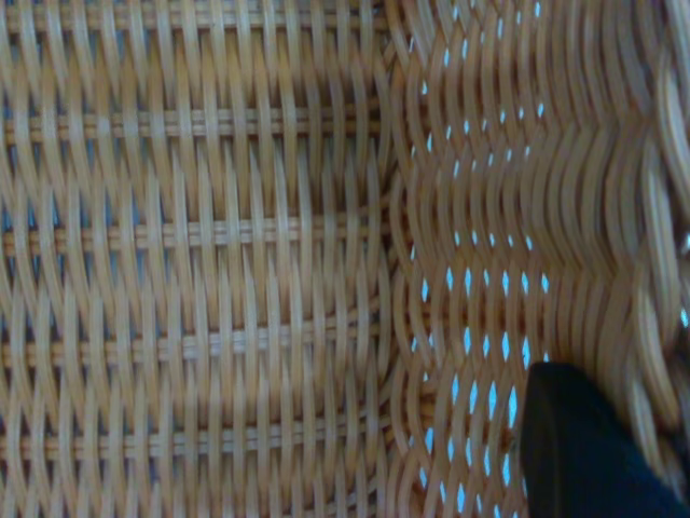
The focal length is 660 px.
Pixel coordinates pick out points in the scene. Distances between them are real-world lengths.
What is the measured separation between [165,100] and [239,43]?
2.2cm

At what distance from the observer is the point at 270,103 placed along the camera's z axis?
0.161m

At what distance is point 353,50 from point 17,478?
5.26 inches

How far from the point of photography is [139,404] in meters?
0.166

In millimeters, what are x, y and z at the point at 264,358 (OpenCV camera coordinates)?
(-22, 23, 167)

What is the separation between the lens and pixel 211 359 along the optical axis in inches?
6.53

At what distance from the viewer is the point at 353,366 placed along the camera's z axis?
0.170 metres

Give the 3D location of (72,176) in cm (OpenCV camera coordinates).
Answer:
(-6.6, -2.1, 15.8)

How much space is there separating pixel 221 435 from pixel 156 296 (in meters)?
0.039

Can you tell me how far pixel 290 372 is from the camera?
0.553 feet

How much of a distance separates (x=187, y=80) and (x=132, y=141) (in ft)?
0.064

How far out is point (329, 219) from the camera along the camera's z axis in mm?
166

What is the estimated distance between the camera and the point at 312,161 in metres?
0.163

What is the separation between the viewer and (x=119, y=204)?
0.160m

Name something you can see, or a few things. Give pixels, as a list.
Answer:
- woven wall (485, 216)
